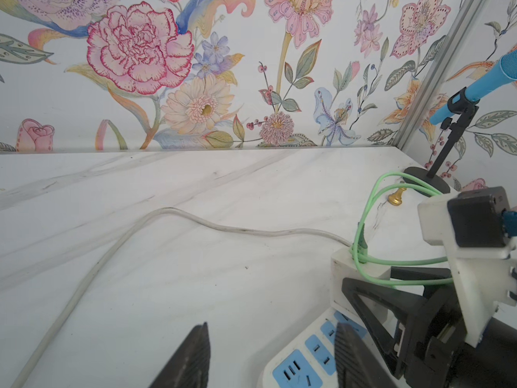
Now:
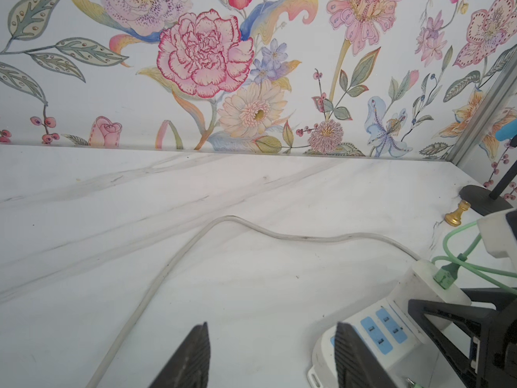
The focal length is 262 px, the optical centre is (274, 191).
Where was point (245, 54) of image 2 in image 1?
[184, 48]
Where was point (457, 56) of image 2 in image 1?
[393, 47]
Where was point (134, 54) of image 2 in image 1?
[59, 50]
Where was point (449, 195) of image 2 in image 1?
[393, 177]
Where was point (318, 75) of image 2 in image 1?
[263, 68]
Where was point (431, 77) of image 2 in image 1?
[372, 67]
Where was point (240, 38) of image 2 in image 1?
[178, 32]
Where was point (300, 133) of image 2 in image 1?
[250, 126]
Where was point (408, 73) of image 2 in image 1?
[350, 64]
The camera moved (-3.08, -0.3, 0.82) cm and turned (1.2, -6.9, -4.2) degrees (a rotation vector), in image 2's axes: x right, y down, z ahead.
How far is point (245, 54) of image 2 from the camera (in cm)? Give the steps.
Same point in image 1: (184, 48)
Lens distortion: small, but non-square pixels can throw off triangulation
Estimated depth ~ 45.4 cm
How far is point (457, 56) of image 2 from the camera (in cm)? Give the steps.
Same point in image 1: (393, 47)
Lens distortion: small, but non-square pixels can throw off triangulation
Estimated depth ~ 61.1 cm
